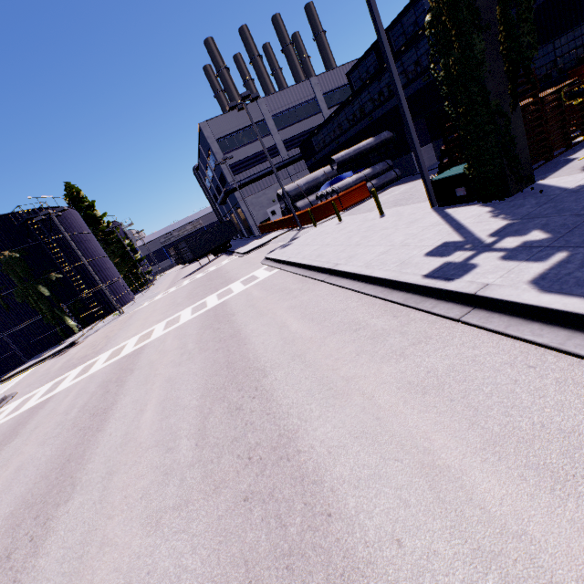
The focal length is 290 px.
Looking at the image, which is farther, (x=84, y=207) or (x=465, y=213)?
(x=84, y=207)

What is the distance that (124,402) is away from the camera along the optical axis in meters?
7.53

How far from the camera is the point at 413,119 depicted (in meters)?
19.7

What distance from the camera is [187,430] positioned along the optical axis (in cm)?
509

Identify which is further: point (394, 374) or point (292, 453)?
point (394, 374)

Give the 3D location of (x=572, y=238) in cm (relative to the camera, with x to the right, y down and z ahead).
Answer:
(440, -84, 458)

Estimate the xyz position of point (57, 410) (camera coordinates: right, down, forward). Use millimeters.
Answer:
(-7652, 3864, 9547)

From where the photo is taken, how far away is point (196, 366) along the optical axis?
7562 millimetres

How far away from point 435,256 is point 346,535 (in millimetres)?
5439

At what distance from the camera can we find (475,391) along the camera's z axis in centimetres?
322

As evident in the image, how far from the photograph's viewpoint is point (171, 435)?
516 centimetres

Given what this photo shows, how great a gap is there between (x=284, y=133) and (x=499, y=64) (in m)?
36.3

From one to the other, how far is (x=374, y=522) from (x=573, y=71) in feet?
57.5

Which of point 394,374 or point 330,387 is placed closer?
point 394,374

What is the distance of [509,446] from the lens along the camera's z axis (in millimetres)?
2574

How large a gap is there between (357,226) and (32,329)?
30256mm

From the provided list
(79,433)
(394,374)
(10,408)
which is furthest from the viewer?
(10,408)

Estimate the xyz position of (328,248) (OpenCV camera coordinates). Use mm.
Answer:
(1473, -1771, 11930)

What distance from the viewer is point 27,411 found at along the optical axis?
36.3 ft

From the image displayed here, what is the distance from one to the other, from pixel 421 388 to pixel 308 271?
297 inches

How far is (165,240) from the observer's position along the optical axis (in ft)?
261

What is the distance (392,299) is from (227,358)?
13.4ft

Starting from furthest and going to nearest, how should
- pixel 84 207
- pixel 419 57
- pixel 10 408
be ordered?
pixel 84 207, pixel 419 57, pixel 10 408
